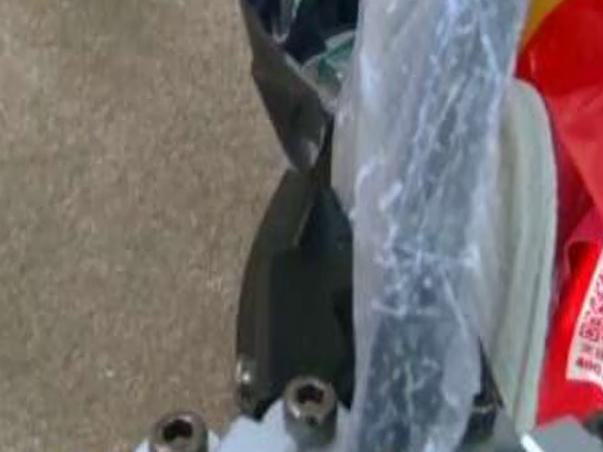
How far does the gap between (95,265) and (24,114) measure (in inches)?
3.34

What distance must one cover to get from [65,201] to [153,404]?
10.4 centimetres

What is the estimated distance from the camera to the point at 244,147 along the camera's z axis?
0.42 meters

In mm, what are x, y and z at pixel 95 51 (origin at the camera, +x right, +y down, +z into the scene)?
(-132, -83, 419)

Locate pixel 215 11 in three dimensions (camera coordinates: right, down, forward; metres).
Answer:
(-0.060, -0.110, 0.455)

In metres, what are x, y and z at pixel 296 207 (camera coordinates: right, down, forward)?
(-0.001, -0.003, 0.137)

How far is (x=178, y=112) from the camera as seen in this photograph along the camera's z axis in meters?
0.42

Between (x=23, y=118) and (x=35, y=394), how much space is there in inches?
5.04

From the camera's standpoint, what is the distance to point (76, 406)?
13.57 inches

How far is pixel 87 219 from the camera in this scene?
0.38 meters

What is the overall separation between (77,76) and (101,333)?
0.13 meters

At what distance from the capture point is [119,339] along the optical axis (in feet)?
1.19

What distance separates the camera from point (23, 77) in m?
0.40

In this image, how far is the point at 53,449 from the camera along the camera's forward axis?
334 millimetres

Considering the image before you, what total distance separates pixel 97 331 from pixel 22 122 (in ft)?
0.36

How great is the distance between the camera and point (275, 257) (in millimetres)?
129

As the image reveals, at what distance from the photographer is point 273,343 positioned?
0.383 feet
